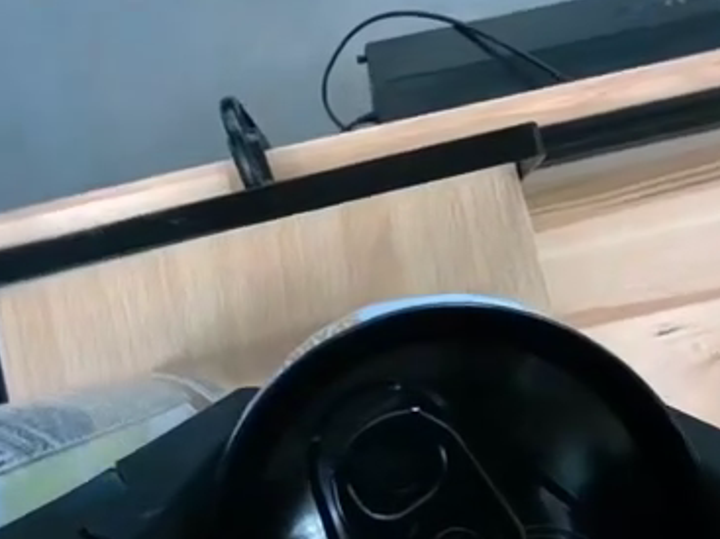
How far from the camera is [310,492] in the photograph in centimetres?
7.7

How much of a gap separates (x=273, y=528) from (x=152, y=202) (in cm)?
33.0

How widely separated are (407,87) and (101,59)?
0.839 metres

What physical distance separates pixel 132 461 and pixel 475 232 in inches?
6.53

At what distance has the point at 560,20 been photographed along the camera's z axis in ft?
2.448

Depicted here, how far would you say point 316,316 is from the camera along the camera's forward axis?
0.224 meters

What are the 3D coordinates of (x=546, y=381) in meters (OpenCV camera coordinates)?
(0.023, 0.014, 0.078)

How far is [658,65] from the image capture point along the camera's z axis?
36.9 cm

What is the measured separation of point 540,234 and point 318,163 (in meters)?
0.134

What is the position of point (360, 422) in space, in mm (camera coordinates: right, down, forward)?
(0, 19, 77)

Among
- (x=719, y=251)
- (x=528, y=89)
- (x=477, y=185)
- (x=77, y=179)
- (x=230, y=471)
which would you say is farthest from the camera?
(x=77, y=179)

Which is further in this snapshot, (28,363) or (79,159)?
(79,159)

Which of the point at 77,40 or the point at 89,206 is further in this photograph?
the point at 77,40

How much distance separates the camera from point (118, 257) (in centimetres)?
23.1

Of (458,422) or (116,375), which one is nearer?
(458,422)

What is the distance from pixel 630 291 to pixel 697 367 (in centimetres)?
5.8

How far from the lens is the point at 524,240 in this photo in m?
0.221

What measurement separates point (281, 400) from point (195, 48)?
1358 millimetres

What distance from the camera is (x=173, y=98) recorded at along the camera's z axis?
1307mm

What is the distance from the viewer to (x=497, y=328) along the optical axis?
0.078 metres

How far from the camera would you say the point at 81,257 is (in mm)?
227

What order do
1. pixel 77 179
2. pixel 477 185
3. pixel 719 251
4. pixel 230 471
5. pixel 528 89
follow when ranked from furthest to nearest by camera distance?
pixel 77 179, pixel 528 89, pixel 719 251, pixel 477 185, pixel 230 471

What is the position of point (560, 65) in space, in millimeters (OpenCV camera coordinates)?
(227, -230, 727)
